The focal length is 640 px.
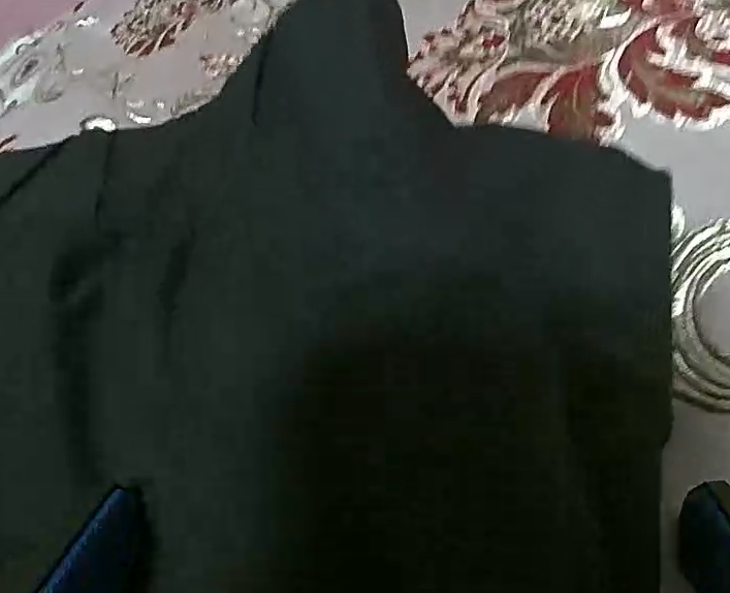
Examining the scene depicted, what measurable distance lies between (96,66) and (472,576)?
70.7 centimetres

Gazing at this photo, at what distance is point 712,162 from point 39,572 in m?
0.18

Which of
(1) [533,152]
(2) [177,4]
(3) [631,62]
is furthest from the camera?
(2) [177,4]

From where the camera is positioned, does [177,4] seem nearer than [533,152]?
No

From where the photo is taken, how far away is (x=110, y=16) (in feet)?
2.35

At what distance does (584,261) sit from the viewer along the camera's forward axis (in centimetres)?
12.6

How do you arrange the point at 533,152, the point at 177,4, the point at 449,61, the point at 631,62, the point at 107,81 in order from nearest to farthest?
the point at 533,152
the point at 631,62
the point at 449,61
the point at 107,81
the point at 177,4

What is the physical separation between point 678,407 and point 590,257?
3.6 cm

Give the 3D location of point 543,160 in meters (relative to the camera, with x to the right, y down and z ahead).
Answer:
(0.041, -0.032, 0.142)

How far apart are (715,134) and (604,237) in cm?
6.4

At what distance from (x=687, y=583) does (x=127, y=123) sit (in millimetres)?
416

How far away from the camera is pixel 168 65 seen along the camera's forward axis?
0.47 meters

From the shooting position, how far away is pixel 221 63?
1.585 ft

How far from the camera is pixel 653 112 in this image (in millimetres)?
173

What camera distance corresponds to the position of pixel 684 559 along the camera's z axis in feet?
0.32

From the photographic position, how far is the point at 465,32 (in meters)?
0.25

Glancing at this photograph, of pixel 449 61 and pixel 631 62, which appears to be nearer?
pixel 631 62

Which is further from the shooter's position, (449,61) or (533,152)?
(449,61)

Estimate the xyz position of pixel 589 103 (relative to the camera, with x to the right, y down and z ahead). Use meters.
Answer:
(0.070, -0.062, 0.187)

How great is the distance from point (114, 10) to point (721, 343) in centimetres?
81.8

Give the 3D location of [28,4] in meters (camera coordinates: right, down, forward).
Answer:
(-0.655, -0.559, 1.008)

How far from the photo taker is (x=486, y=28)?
24.3 centimetres

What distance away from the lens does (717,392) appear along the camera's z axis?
0.11m
